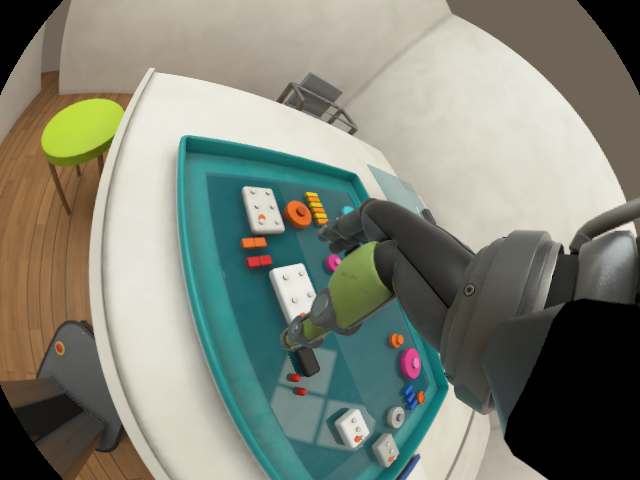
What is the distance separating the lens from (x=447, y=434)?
0.50 metres

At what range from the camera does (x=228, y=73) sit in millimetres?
1424

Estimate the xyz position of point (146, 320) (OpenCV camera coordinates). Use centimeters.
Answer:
(-26.6, 12.3, 23.1)

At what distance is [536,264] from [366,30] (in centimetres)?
254.3

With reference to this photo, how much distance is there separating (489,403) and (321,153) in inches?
35.70

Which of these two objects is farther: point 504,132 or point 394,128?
point 394,128

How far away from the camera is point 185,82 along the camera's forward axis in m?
0.52

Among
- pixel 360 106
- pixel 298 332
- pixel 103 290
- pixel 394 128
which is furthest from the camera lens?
pixel 360 106

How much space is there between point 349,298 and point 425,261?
0.128 ft

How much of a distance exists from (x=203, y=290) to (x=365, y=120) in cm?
248.3

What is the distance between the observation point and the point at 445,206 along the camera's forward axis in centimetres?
165.4

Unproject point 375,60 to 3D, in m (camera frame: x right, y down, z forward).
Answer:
(0.637, -2.060, 1.755)

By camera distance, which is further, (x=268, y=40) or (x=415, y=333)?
(x=268, y=40)

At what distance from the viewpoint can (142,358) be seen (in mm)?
198

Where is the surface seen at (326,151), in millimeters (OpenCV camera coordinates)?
(29, -392, 882)

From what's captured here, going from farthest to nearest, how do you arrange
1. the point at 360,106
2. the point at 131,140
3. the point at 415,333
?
the point at 360,106, the point at 415,333, the point at 131,140

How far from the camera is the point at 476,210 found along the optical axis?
4.758ft

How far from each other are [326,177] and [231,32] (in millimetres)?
1719

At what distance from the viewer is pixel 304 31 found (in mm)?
1263

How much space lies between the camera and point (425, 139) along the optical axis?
5.617 feet

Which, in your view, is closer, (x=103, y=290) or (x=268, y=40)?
(x=103, y=290)

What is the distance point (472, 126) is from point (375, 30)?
4.575 feet

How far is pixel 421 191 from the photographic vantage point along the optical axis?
180.8cm
